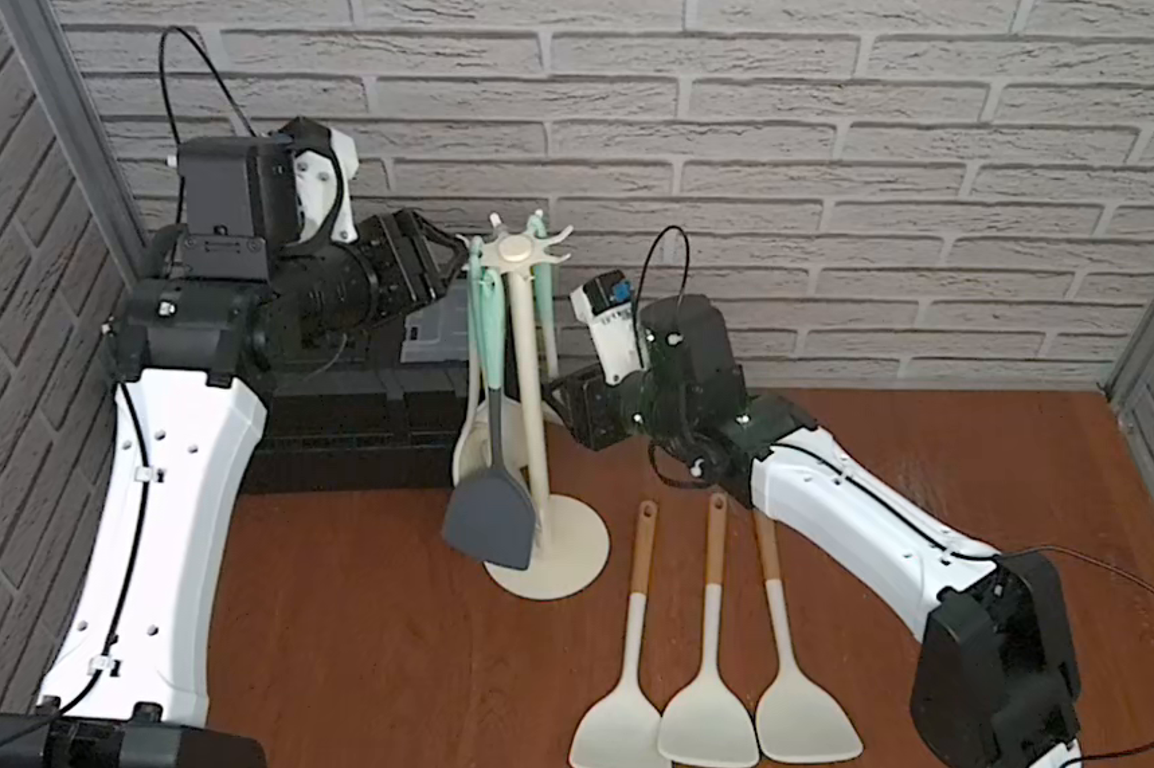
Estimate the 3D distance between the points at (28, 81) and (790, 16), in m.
0.72
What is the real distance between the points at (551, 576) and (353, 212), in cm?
49.3
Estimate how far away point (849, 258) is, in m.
1.13
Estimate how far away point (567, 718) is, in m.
0.94
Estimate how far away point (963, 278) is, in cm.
115.3
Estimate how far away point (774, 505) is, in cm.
70.7
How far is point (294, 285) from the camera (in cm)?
61.6
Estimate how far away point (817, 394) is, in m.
1.24
